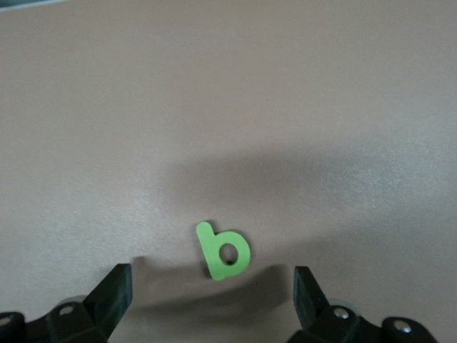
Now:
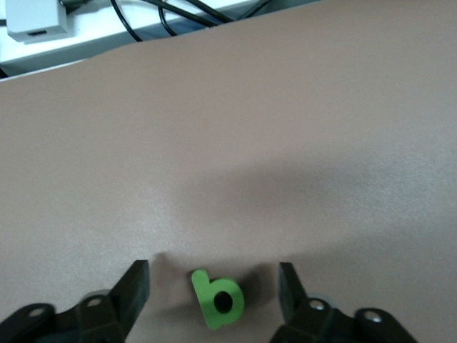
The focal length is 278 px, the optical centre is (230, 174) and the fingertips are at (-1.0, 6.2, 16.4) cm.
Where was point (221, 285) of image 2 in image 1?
[227, 237]
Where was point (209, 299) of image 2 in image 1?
[214, 250]
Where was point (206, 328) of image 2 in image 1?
[210, 280]
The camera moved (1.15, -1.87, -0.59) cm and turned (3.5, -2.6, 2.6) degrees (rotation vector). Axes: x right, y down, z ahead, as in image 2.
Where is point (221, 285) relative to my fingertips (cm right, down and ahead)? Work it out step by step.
In image 1: (227, 237)
Lens distortion: small
With the camera's turn undone = (227, 237) rotated by (-3.5, 2.6, -2.6) degrees = (243, 255)
Parallax in y = 255 − 285 = -30 px
Pixels from centre = 255 − 174 = 81 px
Depth = (focal length × move down − pixels from centre × move ahead) ÷ parallax = (278 × (-1.87) − 81 × (-0.59)) ÷ (-30) = (-519.86 − (-47.79)) ÷ (-30) = -472.07 ÷ (-30) = 15.7 cm
Right of the camera = (x − centre x) × depth ÷ focal length = (221 − 230) × 15.7 ÷ 278 = -0.5 cm
Down from the camera = (y − centre y) × depth ÷ focal length = (285 − 174) × 15.7 ÷ 278 = 6.3 cm
Offset = (right, down, depth) − fingertips = (-0.5, 6.3, 15.7) − (-1.0, 6.2, 16.4) = (0.5, 0.1, -0.7) cm
Would closing now pinch that exact spot? yes
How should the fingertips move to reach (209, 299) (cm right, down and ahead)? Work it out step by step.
In image 1: (214, 250)
Lens distortion: small
With the camera's turn undone = (214, 250) rotated by (-3.5, 2.6, -2.6) degrees = (230, 269)
Parallax in y = 269 − 299 = -30 px
Pixels from centre = 269 − 174 = 95 px
Depth = (focal length × move down − pixels from centre × move ahead) ÷ parallax = (278 × (-1.87) − 95 × (-0.59)) ÷ (-30) = (-519.86 − (-56.05)) ÷ (-30) = -463.81 ÷ (-30) = 15.5 cm
Right of the camera = (x − centre x) × depth ÷ focal length = (209 − 230) × 15.5 ÷ 278 = -1.2 cm
Down from the camera = (y − centre y) × depth ÷ focal length = (299 − 174) × 15.5 ÷ 278 = 7.0 cm
Offset = (right, down, depth) − fingertips = (-1.2, 7.0, 15.5) − (-1.0, 6.2, 16.4) = (-0.2, 0.8, -0.9) cm
Would closing now pinch that exact spot? yes
